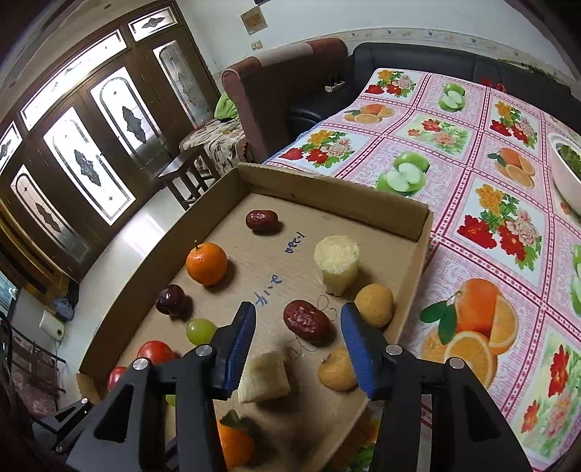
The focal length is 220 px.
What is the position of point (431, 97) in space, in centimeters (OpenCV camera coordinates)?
(23.6, -26.7, 27.1)

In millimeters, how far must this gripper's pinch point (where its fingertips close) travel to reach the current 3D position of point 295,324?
10

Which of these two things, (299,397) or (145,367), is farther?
(299,397)

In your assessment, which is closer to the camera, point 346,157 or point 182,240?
point 182,240

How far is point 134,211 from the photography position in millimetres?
2356

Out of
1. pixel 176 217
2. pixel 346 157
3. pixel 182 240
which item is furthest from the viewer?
pixel 176 217

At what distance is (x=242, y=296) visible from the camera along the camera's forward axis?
0.564 feet

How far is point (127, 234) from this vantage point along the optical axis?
6.969 feet

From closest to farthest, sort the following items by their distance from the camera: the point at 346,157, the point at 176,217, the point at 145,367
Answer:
the point at 145,367 → the point at 346,157 → the point at 176,217

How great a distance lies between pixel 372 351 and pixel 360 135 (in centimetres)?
29.0

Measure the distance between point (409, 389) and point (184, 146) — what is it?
8.419ft

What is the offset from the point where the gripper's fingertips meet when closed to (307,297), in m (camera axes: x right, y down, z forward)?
(0.007, -0.003, 0.029)

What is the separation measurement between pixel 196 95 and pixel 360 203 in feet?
10.80

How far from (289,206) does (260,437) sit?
0.663ft

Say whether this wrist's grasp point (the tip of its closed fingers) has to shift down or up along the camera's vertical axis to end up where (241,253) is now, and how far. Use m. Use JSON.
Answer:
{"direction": "up", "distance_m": 0.033}

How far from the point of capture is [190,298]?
7.24 inches

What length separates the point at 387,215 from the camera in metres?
0.16

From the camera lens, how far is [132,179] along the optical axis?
7.150 ft

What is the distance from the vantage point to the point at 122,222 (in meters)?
2.28

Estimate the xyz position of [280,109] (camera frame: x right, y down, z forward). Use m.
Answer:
(-0.096, -0.825, 1.127)

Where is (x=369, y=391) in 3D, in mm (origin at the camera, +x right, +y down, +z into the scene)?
(25, 49, 63)

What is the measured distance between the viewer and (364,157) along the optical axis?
0.815 feet

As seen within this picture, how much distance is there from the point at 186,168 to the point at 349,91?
1246 mm

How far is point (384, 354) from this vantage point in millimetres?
72

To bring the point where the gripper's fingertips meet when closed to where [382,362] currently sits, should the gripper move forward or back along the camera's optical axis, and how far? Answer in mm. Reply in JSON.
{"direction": "back", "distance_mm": 58}

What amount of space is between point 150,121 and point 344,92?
2.38 meters

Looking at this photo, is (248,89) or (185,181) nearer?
(248,89)
